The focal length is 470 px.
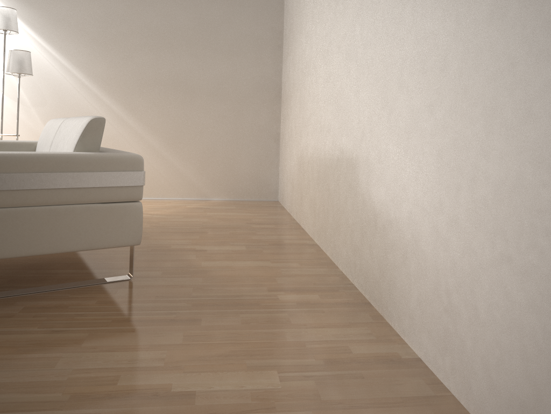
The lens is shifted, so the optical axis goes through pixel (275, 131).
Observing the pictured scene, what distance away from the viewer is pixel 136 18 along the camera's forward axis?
4623mm

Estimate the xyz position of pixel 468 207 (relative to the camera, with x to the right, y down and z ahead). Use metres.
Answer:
(0.50, 0.20, 1.22)

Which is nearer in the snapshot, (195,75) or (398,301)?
(398,301)

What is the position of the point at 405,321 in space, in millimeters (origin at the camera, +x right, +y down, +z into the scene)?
(439, 638, 1584)

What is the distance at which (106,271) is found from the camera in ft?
7.40

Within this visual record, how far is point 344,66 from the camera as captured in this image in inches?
97.0

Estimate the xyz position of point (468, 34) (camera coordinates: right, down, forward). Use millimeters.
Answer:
(510, -255, 1245)

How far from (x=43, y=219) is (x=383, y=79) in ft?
4.71

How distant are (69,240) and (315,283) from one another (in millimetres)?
1078

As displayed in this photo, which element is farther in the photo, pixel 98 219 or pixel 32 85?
pixel 32 85

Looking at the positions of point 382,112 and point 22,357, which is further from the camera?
point 382,112

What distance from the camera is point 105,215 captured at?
194 centimetres

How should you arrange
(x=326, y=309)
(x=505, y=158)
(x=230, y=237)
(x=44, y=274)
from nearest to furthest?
(x=505, y=158) → (x=326, y=309) → (x=44, y=274) → (x=230, y=237)

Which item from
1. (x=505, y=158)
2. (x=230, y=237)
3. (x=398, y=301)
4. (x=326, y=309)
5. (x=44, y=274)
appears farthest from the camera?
(x=230, y=237)

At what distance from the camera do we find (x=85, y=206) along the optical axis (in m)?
1.90

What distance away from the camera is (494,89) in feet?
3.67

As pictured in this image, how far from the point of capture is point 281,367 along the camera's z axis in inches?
54.3

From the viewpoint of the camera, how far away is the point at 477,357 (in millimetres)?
1155

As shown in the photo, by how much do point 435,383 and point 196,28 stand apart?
13.1 ft

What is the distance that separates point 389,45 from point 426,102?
0.42m

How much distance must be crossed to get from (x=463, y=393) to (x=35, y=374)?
1.15 meters

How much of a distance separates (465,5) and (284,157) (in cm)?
330

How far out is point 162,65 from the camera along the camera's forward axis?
4657 mm
